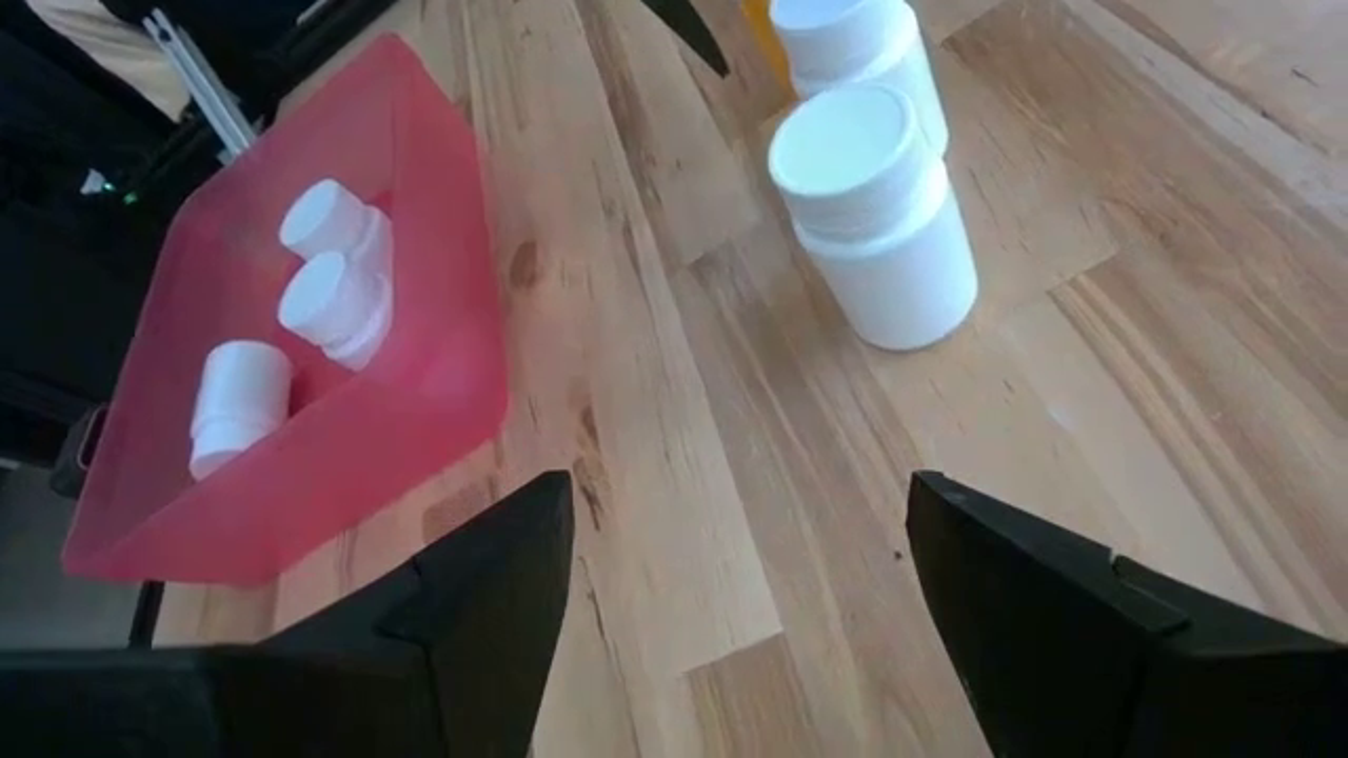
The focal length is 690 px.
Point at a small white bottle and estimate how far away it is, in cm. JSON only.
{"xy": [854, 158], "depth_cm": 15.5}
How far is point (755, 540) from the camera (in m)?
0.202
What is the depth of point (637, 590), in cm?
21.4
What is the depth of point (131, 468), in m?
0.307
